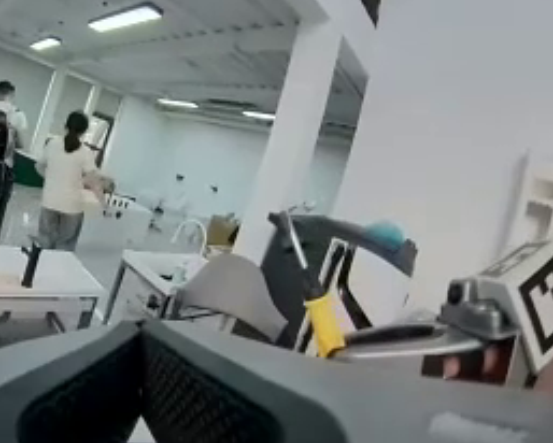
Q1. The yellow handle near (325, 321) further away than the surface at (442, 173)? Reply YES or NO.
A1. NO

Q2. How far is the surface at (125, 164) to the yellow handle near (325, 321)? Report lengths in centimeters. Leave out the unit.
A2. 478.6

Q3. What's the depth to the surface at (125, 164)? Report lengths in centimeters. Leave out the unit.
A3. 439.0

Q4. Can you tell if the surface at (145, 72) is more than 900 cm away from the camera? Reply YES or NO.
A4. NO

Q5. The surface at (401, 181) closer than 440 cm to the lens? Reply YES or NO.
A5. YES

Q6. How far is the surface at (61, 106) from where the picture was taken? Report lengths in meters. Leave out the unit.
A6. 3.850

